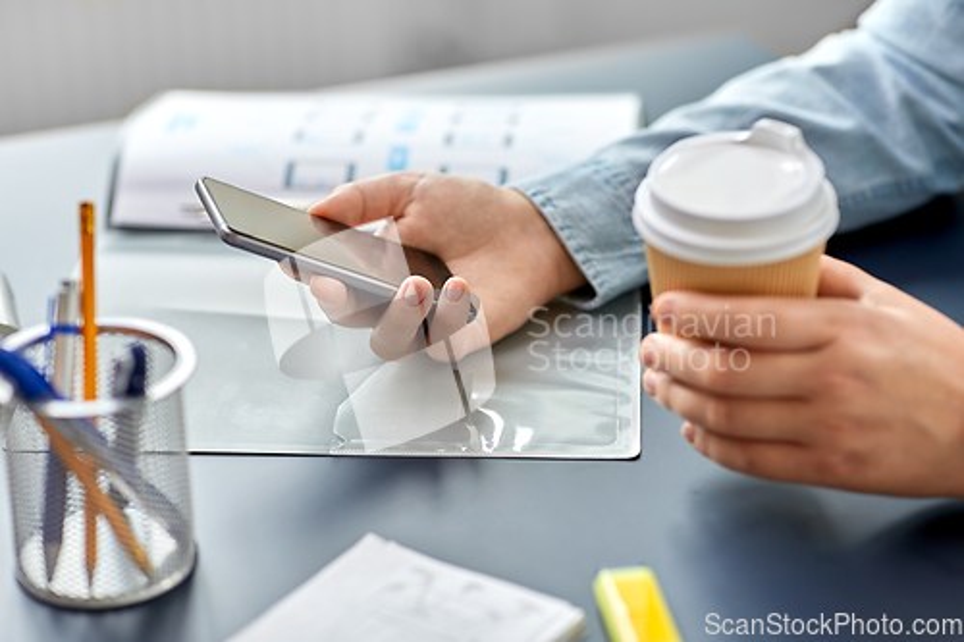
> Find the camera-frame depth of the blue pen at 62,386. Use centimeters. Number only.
58.9
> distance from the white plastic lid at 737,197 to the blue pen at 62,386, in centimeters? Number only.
27.7
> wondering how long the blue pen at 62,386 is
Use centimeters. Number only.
11.9
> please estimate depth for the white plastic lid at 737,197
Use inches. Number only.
22.3
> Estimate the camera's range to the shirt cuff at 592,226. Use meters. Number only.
0.853
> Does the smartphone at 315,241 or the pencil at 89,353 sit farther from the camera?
smartphone
